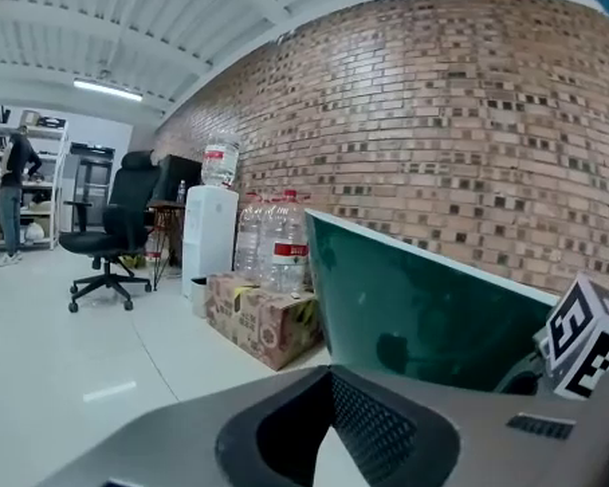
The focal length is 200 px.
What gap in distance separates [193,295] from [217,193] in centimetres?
69.7

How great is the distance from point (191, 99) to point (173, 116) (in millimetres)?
749

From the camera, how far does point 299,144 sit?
125.9 cm

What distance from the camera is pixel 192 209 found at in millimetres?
1364

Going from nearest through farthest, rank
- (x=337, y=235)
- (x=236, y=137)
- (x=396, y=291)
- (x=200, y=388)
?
1. (x=396, y=291)
2. (x=337, y=235)
3. (x=200, y=388)
4. (x=236, y=137)

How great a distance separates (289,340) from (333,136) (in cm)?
111.4

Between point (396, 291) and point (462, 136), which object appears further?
point (462, 136)

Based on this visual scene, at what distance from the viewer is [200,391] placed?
23.33 inches

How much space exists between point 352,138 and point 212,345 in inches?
51.68

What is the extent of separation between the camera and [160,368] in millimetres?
659

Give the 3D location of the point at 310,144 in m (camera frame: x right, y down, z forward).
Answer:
(0.030, -0.622, 1.207)

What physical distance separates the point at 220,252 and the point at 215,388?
96.6 cm

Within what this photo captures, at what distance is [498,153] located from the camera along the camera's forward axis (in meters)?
0.615

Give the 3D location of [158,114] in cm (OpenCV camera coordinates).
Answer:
(-300.0, -266.1, 336.2)

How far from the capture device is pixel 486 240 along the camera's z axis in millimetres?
656

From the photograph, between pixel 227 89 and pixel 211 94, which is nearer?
pixel 227 89

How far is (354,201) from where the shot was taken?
1.030m

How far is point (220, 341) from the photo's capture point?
0.953 metres

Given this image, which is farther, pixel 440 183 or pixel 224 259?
pixel 224 259

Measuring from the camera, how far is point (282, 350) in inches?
31.01

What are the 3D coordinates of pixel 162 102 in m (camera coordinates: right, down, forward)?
(-2.785, -2.769, 3.150)

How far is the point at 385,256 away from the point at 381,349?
152 mm

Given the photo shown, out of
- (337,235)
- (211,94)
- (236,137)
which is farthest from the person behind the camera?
(211,94)
